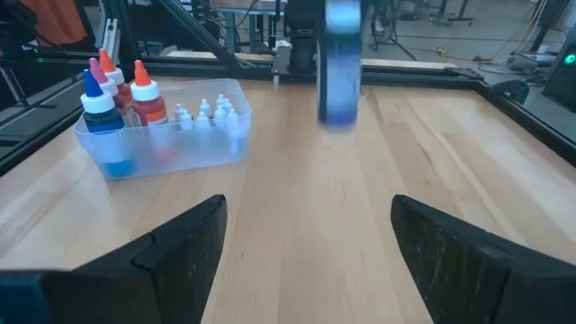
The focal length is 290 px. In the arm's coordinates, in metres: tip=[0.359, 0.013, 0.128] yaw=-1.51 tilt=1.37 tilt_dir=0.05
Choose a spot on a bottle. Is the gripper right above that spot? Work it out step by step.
Bottle: pixel (340, 62)
Where the gripper would land: below the picture
Offset right in the picture ≈ 0.029 m
Offset up in the picture ≈ 0.141 m
Picture right, in the arm's axes = (cos(yaw), sin(yaw)) = (cos(-1.51), sin(-1.51)) = (0.061, -0.998)
Picture up, in the arm's axes = (-sin(yaw), cos(yaw)) = (0.998, 0.061)
Move = offset right · picture right + offset up · picture up = 0.029 · (0.061, -0.998) + 0.141 · (0.998, 0.061) = (0.142, -0.020) m
New position = tip + move = (0.359, 0.013) + (0.142, -0.020) = (0.501, -0.007) m
Length of the move = √(0.142² + (-0.020)²) = 0.143 m
Lined up (within 0.02 m)? 0.143 ≥ 0.02, so no
